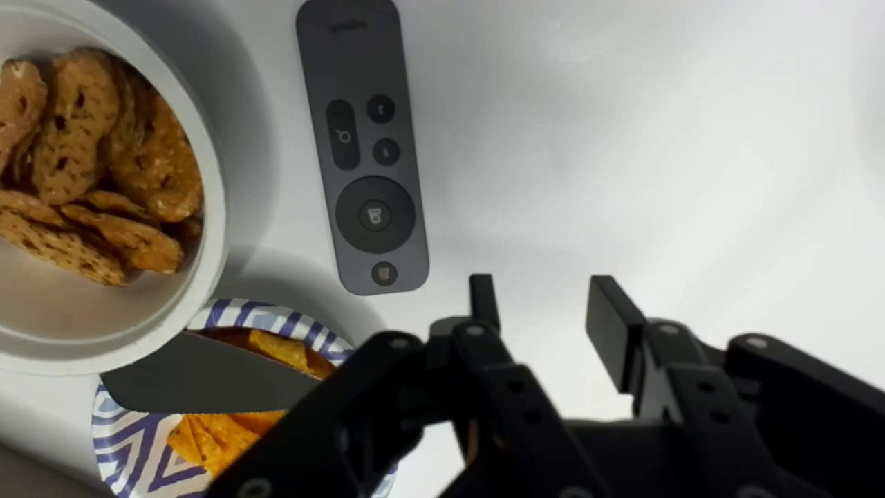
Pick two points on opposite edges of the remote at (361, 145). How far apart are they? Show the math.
True size ≈ 4.7 cm
Opposite edges: (317, 151), (414, 138)
Size in pixels = √((414 - 317)² + (151 - 138)²) = 98 px
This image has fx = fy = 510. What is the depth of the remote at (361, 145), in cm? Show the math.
Distance = focal length · true size / size in pixels = 510 · 4.7 / 98 = 24.5 cm
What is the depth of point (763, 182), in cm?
25.6
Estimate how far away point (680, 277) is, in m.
0.270
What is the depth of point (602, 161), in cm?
25.1
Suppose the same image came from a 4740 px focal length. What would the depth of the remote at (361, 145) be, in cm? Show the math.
Distance = focal length · true size / size in pixels = 4740 · 4.7 / 98 = 227.3 cm
